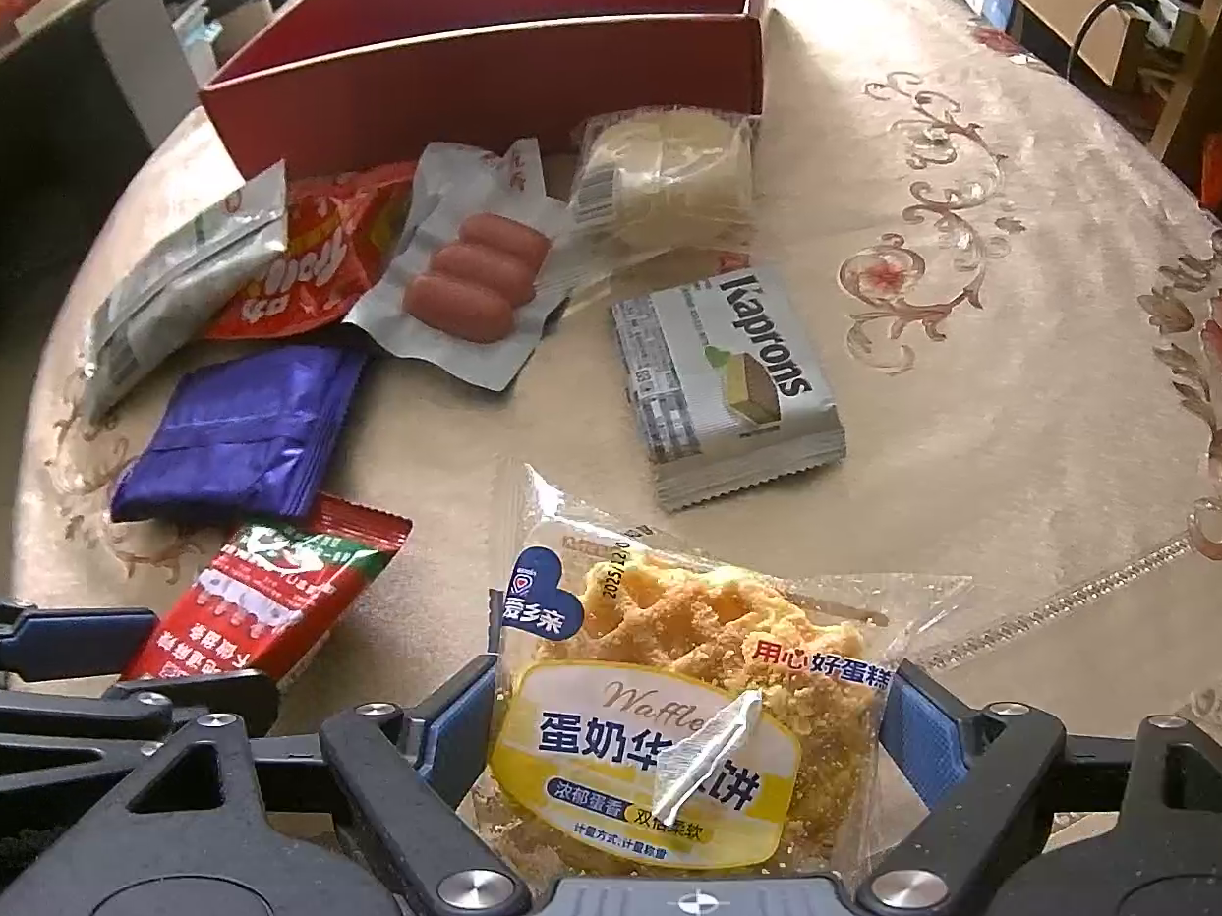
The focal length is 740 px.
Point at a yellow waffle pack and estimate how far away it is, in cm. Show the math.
Position in the image: (685, 715)
Endpoints: (498, 668), (874, 764)
Size in the image = √((874 - 498)² + (764 - 668)²) = 388 px
Actual size ≈ 6.8 cm
Distance from the camera = focal length × actual size / size in the image = 740 × 6.8 / 388 = 13.0 cm
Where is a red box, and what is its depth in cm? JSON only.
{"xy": [494, 36], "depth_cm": 24.5}
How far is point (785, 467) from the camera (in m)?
0.21
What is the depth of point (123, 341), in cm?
23.8
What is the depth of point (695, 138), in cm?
23.9
